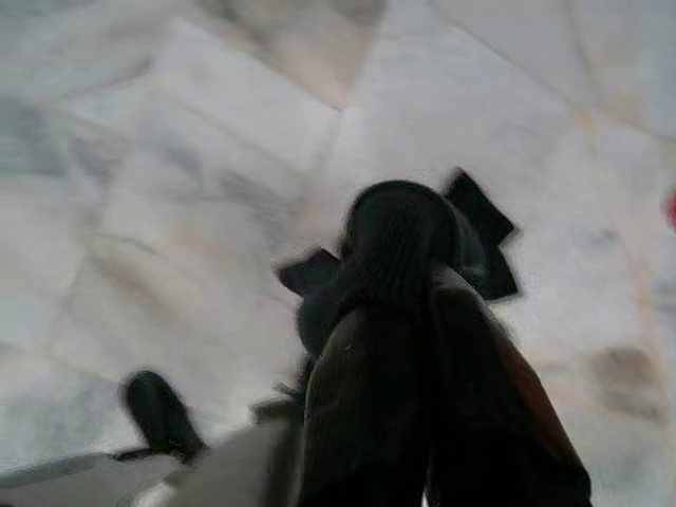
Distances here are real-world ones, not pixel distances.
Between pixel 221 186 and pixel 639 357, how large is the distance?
26.37 inches

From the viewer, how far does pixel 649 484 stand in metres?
0.615

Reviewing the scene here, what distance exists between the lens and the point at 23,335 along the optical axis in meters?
0.642

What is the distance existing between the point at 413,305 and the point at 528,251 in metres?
0.631

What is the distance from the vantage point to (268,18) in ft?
2.196

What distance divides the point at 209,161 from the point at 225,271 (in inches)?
6.75

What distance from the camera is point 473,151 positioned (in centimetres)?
65.3

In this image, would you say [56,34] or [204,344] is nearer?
[204,344]

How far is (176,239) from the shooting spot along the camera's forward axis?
0.648 metres

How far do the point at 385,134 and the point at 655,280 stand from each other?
0.457 metres

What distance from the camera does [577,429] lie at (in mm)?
623

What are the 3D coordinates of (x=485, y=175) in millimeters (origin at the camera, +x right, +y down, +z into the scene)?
(222, -110, 650)

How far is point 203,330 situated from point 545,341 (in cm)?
50.7

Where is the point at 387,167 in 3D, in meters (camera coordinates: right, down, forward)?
(0.073, -0.123, 0.651)

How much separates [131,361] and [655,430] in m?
0.772

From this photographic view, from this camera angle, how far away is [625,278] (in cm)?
63.5

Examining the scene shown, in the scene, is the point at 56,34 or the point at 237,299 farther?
the point at 56,34

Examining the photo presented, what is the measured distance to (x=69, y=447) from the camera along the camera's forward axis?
24.83 inches

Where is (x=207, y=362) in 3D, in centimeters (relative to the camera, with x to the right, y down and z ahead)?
(-19.4, 16.9, 63.3)

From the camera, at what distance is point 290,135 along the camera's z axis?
656mm
